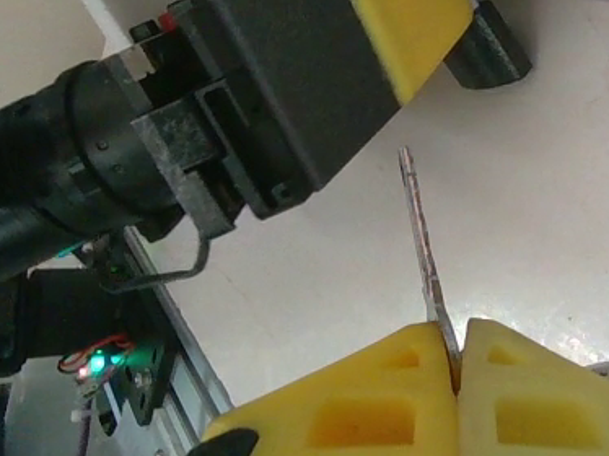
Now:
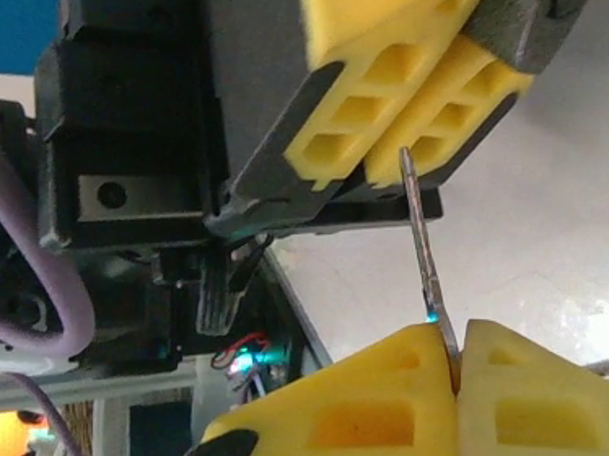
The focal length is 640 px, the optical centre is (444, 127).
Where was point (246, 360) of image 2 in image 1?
[99, 364]
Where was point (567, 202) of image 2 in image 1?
[520, 247]
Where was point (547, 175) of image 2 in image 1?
[501, 217]
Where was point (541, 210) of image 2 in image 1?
[490, 250]
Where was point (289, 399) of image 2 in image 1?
on the gripper
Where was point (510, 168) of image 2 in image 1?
[457, 203]
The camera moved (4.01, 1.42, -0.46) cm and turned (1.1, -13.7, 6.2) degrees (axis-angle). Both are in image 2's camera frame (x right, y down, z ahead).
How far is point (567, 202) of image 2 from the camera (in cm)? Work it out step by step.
Match in image 1: (520, 247)
Lens distortion: small
Without the rotation = (520, 247) rotated by (-1.1, 13.7, -6.2) degrees = (698, 250)
Shift in x = 698 - 567 = 131 px
Pixels from centre = 698 - 444 = 254 px
Depth = (focal length * move right - pixels from centre * move ahead) / shift = (640 * 4.01 - 254 * (-0.46)) / 131 = (2566.4 - (-116.84)) / 131 = 2683.24 / 131 = 20.5 cm
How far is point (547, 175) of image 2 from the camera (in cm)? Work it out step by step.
Match in image 1: (501, 217)
Lens distortion: small
Without the rotation = (501, 217) rotated by (-1.1, 13.7, -6.2) degrees = (673, 219)
Shift in x = 673 - 547 = 126 px
Pixels from centre = 673 - 444 = 229 px
Depth = (focal length * move right - pixels from centre * move ahead) / shift = (640 * 4.01 - 229 * (-0.46)) / 126 = (2566.4 - (-105.34)) / 126 = 2671.74 / 126 = 21.2 cm
